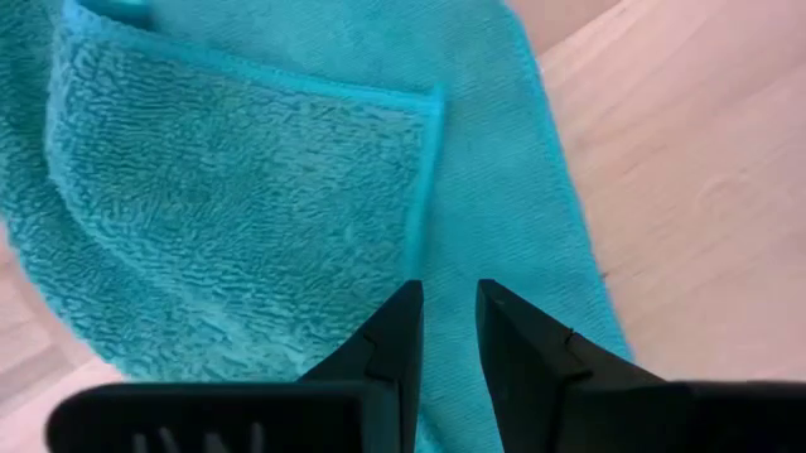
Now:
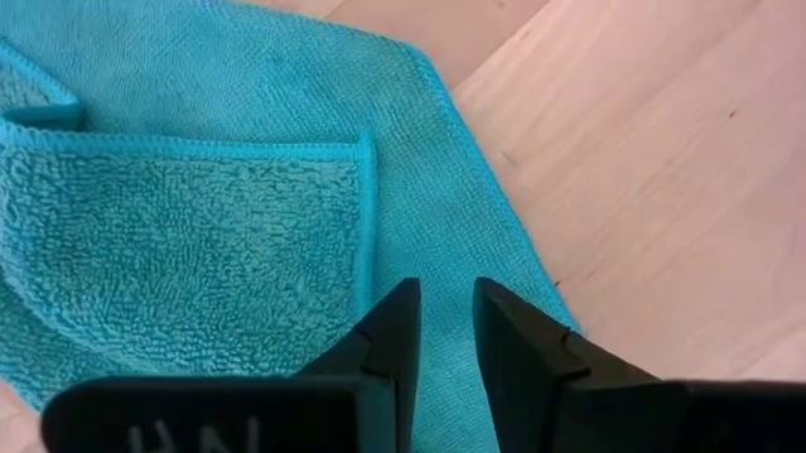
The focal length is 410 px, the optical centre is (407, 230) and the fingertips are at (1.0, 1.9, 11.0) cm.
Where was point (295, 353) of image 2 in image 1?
[337, 300]
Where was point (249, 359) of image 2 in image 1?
[290, 298]
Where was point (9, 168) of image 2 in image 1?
[74, 57]
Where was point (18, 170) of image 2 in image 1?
[83, 61]
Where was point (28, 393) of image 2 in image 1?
[54, 297]
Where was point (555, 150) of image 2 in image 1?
[630, 137]
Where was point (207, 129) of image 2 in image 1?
[274, 55]
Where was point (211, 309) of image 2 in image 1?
[254, 242]
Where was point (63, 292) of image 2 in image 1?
[107, 199]
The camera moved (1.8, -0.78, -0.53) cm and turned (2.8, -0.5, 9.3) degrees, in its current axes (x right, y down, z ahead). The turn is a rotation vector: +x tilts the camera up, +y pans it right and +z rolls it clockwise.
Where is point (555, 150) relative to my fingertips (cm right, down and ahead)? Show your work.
Same point in image 1: (630, 137)
Lens distortion: small
With the camera's turn undone = (630, 137) rotated by (-2.8, 0.5, -9.3) degrees = (616, 123)
Shift in x = 616 − 555 = 61 px
Pixels from centre = 616 − 407 = 209 px
Depth = (focal length × move right − pixels from centre × move ahead) / shift = (410 × 1.8 − 209 × (-0.53)) / 61 = (738 − (-110.77)) / 61 = 848.77 / 61 = 13.9 cm
Right of the camera = (x − centre x) × depth / focal length = (555 − 407) × 13.9 / 410 = 5.0 cm
Down from the camera = (y − centre y) × depth / focal length = (150 − 230) × 13.9 / 410 = -2.7 cm
Offset = (right, down, depth) − fingertips = (5.0, -2.7, 13.9) − (1.0, 1.9, 11.0) = (4.0, -4.6, 2.9) cm
Between the fingers? no
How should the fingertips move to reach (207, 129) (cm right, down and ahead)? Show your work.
Same point in image 1: (274, 55)
Lens distortion: small
With the camera's turn undone = (274, 55) rotated by (-2.8, 0.5, -9.3) degrees = (256, 101)
Shift in x = 256 − 207 = 49 px
Pixels from centre = 256 − 407 = -151 px
Depth = (focal length × move right − pixels from centre × move ahead) / shift = (410 × 1.8 − (-151) × (-0.53)) / 49 = (738 − 80.03) / 49 = 657.97 / 49 = 13.4 cm
Right of the camera = (x − centre x) × depth / focal length = (207 − 407) × 13.4 / 410 = -6.5 cm
Down from the camera = (y − centre y) × depth / focal length = (129 − 230) × 13.4 / 410 = -3.3 cm
Offset = (right, down, depth) − fingertips = (-6.5, -3.3, 13.4) − (1.0, 1.9, 11.0) = (-7.5, -5.2, 2.4) cm
Between the fingers? no
